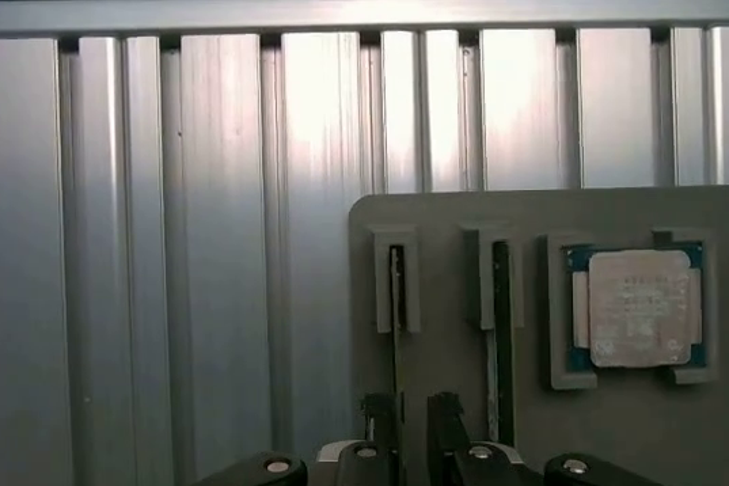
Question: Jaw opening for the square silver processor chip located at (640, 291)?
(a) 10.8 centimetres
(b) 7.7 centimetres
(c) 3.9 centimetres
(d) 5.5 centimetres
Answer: (c)

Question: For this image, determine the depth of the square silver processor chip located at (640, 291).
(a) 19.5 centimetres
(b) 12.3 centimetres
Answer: (a)

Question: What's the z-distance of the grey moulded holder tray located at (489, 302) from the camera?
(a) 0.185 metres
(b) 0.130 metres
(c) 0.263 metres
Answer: (a)

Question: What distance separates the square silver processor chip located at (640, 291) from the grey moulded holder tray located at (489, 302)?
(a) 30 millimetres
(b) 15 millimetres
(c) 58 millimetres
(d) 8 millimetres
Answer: (c)

